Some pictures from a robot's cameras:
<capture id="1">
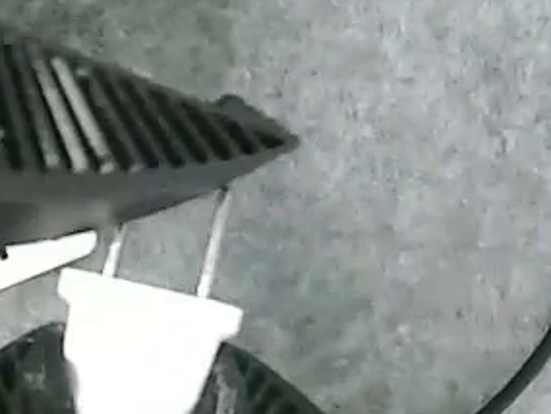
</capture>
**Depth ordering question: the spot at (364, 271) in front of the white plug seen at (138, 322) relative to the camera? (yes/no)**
No

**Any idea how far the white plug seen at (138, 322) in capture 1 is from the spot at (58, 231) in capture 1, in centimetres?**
2.3 cm

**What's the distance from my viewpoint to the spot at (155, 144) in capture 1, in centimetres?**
9.5 cm

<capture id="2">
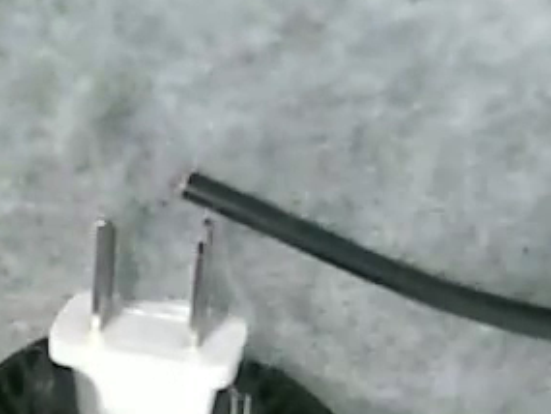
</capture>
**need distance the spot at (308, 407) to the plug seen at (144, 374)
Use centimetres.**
2.1 cm

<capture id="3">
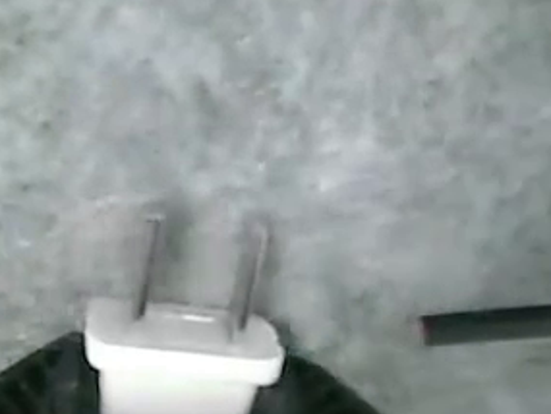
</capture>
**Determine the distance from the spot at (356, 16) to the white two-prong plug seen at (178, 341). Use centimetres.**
4.4 cm

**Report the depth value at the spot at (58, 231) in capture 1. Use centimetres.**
9.1 cm

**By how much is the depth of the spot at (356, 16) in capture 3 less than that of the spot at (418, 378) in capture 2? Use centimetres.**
2.1 cm

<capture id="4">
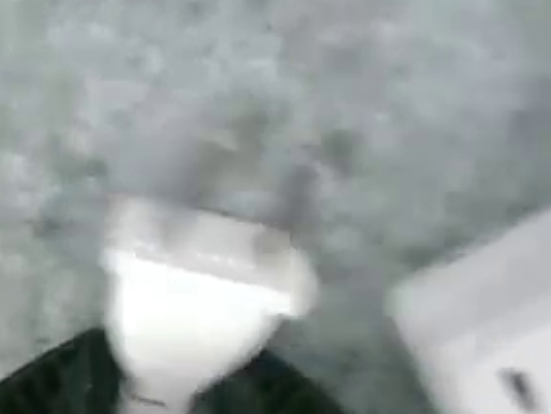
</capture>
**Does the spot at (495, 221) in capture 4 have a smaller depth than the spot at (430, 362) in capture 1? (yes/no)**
Yes

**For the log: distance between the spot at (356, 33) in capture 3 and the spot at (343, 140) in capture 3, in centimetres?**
1.3 cm

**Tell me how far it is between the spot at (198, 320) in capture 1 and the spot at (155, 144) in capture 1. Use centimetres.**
2.6 cm

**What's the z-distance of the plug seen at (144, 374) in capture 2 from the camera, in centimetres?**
11.0 cm

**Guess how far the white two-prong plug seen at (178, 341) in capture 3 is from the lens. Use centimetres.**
10.6 cm

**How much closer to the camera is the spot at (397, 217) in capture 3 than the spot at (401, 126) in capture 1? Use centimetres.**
12.7 cm

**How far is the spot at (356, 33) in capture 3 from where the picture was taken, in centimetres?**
10.3 cm

